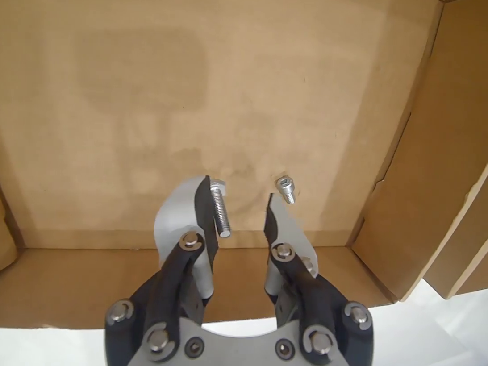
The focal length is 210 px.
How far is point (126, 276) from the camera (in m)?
0.153
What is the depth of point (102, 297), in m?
0.137
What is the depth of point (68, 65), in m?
0.110
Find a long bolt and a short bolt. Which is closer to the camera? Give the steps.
Long bolt: at (220, 210), depth ≈ 12.7 cm
Short bolt: at (286, 189), depth ≈ 16.0 cm
Depths: 12.7 < 16.0
Answer: long bolt
